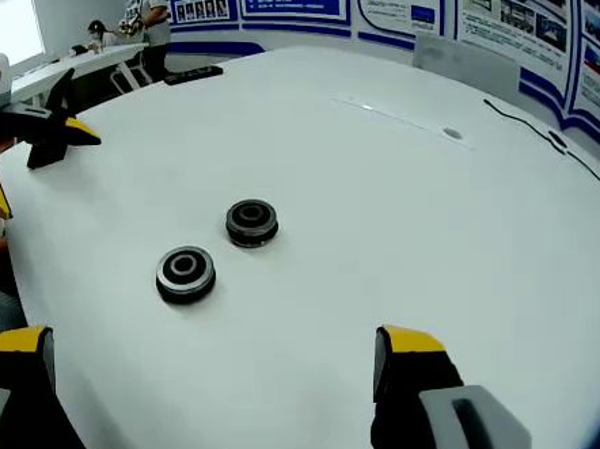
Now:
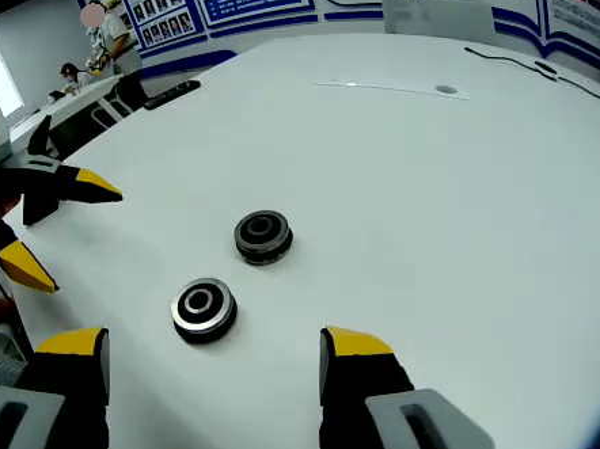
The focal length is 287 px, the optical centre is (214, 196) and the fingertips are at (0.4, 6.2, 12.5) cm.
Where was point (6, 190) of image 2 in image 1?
[4, 133]
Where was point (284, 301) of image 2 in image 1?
[259, 282]
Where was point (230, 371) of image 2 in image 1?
[199, 332]
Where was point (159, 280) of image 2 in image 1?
[143, 243]
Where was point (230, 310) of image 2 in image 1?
[209, 279]
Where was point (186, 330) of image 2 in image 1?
[166, 288]
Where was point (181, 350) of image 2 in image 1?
[157, 305]
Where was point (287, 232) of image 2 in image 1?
[274, 223]
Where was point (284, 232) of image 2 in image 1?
[271, 222]
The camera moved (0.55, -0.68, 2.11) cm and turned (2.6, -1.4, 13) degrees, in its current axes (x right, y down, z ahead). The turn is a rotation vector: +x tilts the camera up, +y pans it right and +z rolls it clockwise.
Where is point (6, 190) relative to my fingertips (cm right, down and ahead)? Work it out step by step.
Same point in image 1: (4, 133)
Lens distortion: too large to triangulate
Depth ≈ 22.0 cm
Right of the camera ≈ -19.7 cm
Down from the camera ≈ -0.5 cm
Offset = (right, down, depth) − fingertips = (-19.7, -0.5, 22.0) − (0.4, 6.2, 12.5) = (-20.1, -6.7, 9.5) cm
Would the fingertips close on that exact spot? no
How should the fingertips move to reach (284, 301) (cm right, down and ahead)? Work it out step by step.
Same point in image 1: (259, 282)
Lens distortion: too large to triangulate
Depth ≈ 17.7 cm
Right of the camera ≈ 4.6 cm
Down from the camera ≈ 7.0 cm
Offset = (right, down, depth) − fingertips = (4.6, 7.0, 17.7) − (0.4, 6.2, 12.5) = (4.2, 0.8, 5.2) cm
Would the fingertips close on that exact spot? no
